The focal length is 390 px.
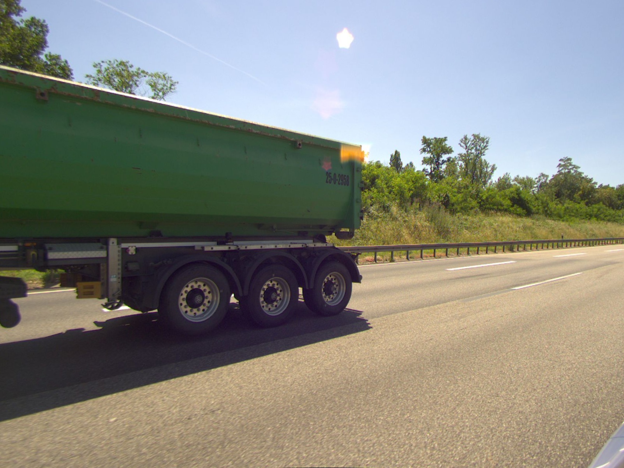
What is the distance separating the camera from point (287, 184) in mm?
6408

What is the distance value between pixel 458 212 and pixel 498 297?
27.4m

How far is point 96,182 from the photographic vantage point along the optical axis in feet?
15.4

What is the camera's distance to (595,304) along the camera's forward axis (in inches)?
300

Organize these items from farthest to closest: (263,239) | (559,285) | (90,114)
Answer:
(559,285)
(263,239)
(90,114)

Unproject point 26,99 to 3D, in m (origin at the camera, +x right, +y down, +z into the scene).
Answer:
(-3.07, -1.39, 4.26)

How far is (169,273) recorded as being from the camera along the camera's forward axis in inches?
238

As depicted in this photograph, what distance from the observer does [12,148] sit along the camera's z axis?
414 cm

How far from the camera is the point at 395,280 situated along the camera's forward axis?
1146 centimetres

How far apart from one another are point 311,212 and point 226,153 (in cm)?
192

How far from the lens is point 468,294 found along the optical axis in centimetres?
900

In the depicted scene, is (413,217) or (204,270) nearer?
(204,270)

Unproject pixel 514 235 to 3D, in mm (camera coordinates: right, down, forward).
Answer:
(17790, 122, 33432)

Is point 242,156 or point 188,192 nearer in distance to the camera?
point 188,192

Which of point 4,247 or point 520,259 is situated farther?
point 520,259

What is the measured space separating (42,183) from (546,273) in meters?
14.2

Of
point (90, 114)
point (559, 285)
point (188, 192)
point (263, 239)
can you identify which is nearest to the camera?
point (90, 114)

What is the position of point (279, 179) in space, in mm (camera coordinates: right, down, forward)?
(-529, -840, 6284)

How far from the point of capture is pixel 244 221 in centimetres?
663

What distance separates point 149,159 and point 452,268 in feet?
41.2

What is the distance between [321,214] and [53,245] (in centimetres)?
406

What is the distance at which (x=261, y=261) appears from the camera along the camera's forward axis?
6698 mm

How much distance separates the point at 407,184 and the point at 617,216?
221ft
